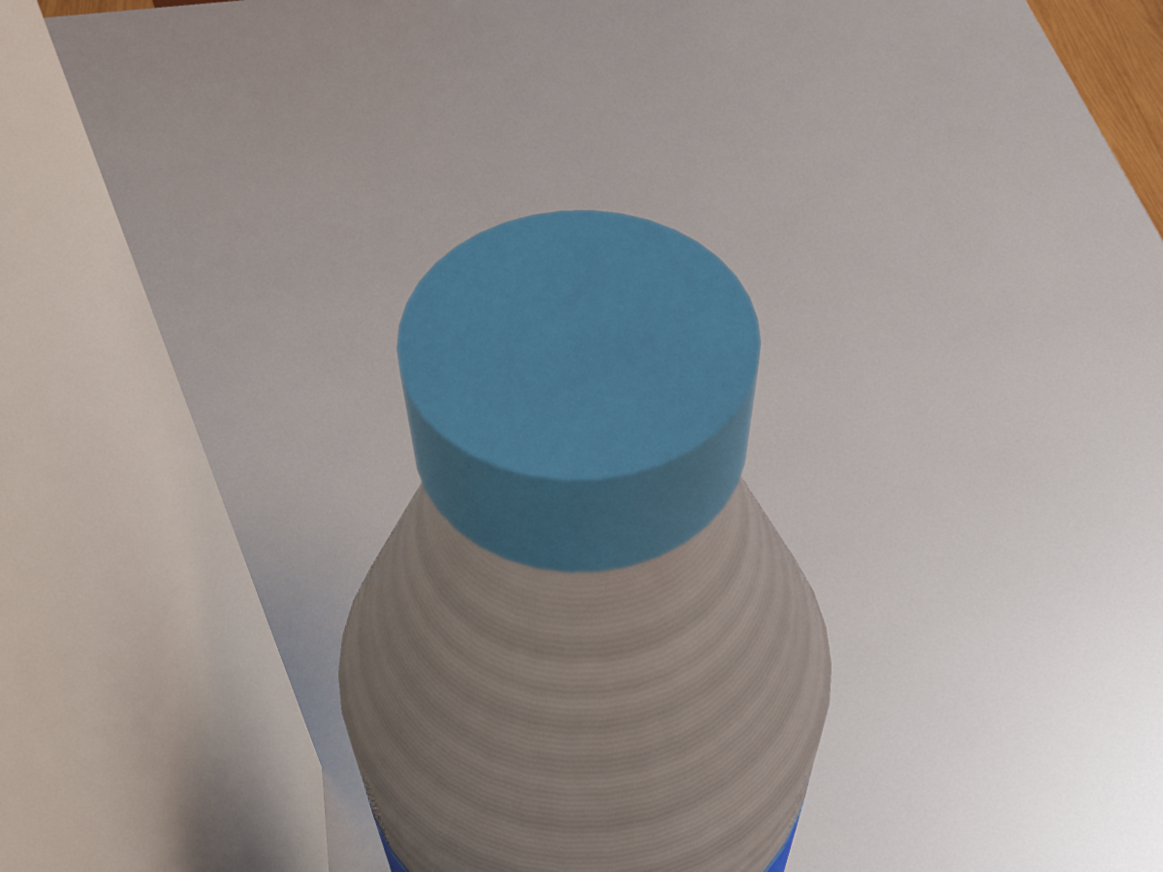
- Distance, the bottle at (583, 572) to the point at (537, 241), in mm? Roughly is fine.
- 29 millimeters
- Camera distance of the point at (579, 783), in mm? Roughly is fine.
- 131 millimeters
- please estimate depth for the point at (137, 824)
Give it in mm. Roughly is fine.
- 128 millimeters
